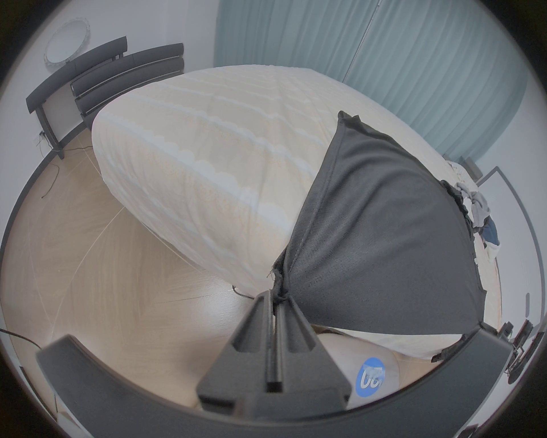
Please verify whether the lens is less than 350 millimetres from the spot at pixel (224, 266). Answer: yes
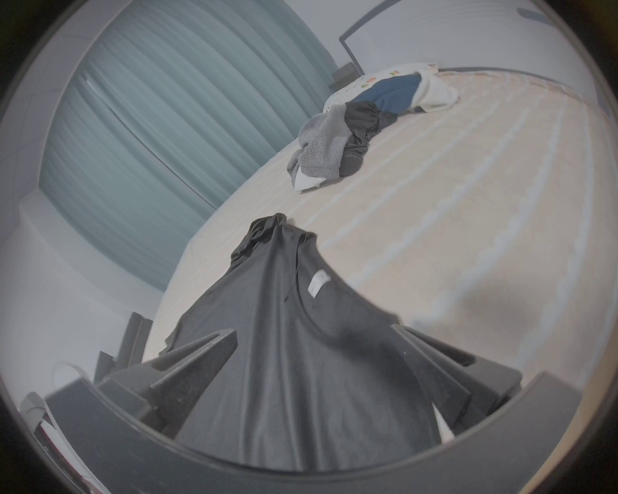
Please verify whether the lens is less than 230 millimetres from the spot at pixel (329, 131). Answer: no
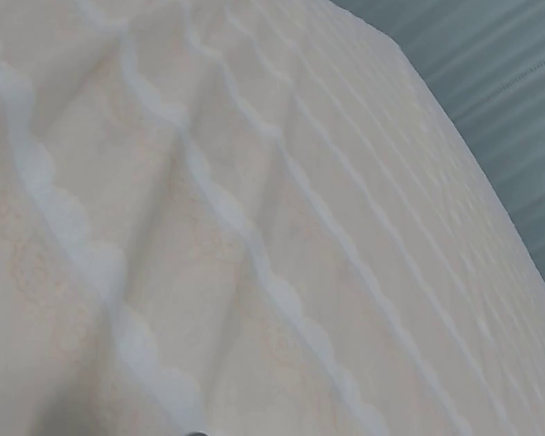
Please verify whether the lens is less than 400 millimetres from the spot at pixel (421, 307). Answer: yes
